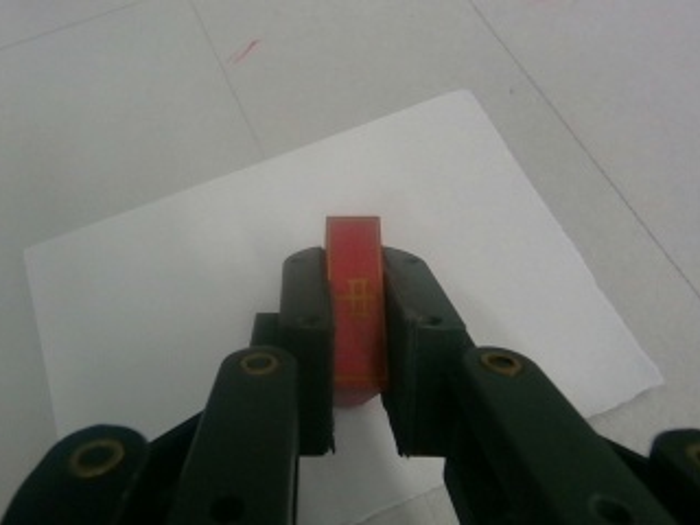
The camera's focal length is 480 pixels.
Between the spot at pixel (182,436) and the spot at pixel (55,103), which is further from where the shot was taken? The spot at pixel (55,103)
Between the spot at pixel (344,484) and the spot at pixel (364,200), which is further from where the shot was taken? The spot at pixel (364,200)
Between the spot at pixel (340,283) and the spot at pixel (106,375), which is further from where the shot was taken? The spot at pixel (106,375)
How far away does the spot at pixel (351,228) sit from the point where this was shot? 10.0 cm
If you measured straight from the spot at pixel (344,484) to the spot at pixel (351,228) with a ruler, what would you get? 6.2 cm
